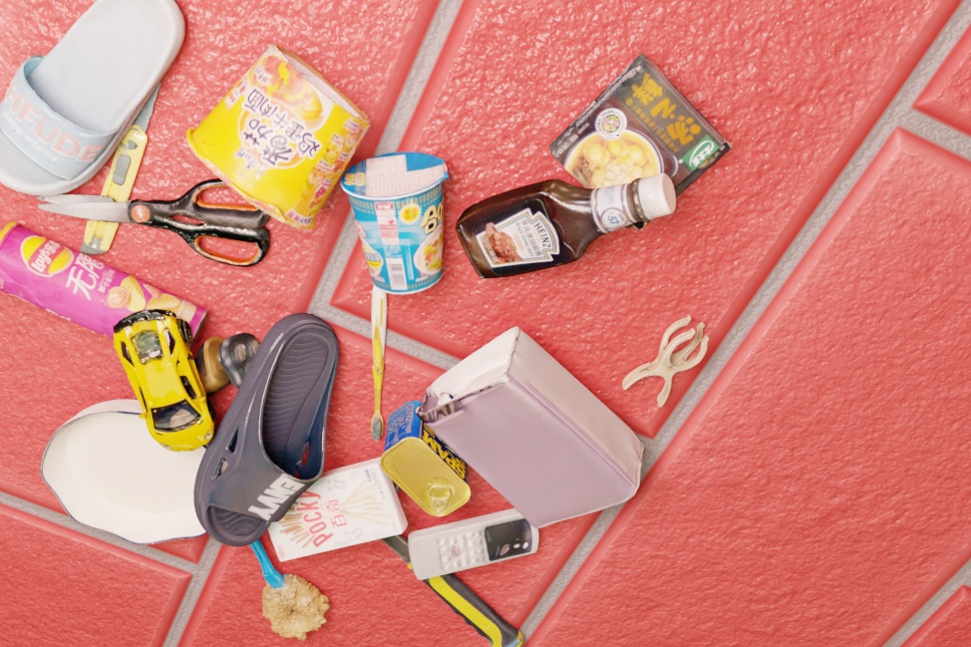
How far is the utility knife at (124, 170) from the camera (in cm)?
88.9
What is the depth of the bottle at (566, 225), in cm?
82.7
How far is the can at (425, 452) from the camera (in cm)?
97.8
